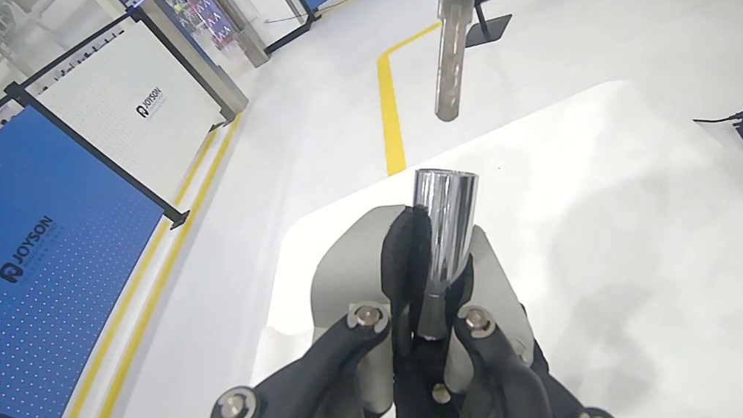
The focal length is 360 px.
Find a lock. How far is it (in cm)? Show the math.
Pixel: (444, 216)
Opposite edges: (432, 339), (447, 170)
Span in the image = √((447 - 432)² + (339 - 170)²) = 170 px
Real span ≈ 5.4 cm
Distance = focal length · real span / span in the image = 360 · 5.4 / 170 = 11.4 cm
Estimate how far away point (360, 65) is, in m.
2.846
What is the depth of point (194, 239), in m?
2.285
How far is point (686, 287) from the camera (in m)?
0.297
